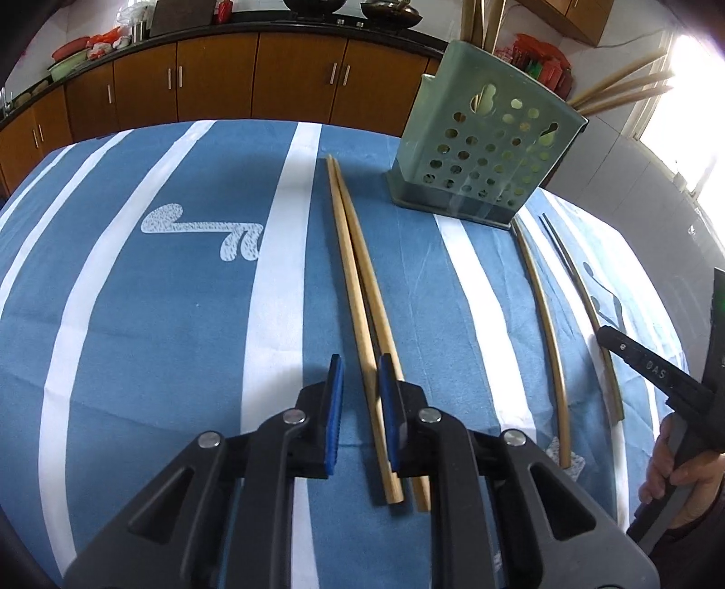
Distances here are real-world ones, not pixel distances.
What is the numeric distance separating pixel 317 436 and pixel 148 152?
1.035ft

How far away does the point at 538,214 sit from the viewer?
30.7 cm

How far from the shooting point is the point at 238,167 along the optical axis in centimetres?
20.7

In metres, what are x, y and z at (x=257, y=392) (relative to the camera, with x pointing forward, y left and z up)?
(0.114, 0.047, -0.044)

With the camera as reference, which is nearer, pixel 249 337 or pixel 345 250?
pixel 249 337

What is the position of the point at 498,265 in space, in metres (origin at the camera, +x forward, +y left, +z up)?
(0.210, -0.113, 0.025)

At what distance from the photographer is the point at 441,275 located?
0.185 metres

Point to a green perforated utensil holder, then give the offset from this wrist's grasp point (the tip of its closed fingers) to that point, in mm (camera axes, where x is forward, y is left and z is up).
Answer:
(487, 148), offset (45, -96, 147)

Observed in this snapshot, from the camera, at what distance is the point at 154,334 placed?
0.114m

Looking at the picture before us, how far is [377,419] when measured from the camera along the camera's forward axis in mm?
118

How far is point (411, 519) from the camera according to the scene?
0.094 metres

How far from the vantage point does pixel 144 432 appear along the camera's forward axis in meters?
0.086

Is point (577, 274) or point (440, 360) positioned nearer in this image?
point (440, 360)

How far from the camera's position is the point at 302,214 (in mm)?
188

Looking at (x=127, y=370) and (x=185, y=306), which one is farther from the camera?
(x=185, y=306)

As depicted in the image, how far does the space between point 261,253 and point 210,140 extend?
18.2 cm

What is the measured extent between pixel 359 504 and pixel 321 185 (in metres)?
0.217

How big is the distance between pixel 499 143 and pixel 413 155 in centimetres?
6.9
